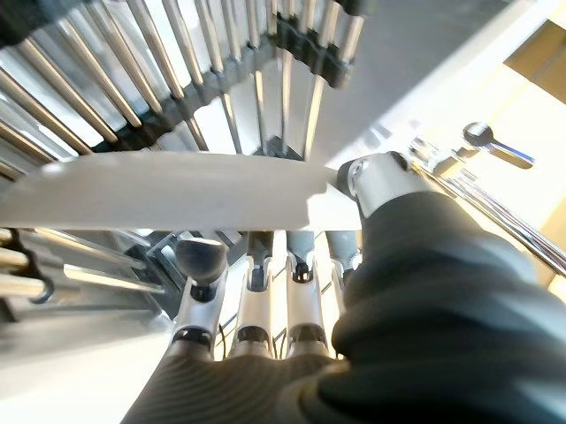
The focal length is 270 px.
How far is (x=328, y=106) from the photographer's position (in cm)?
27.5

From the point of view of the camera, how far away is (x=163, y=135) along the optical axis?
0.18m

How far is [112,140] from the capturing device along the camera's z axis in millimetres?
158

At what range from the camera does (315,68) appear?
17.0 cm

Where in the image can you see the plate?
(159,190)

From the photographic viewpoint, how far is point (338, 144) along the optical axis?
273 millimetres
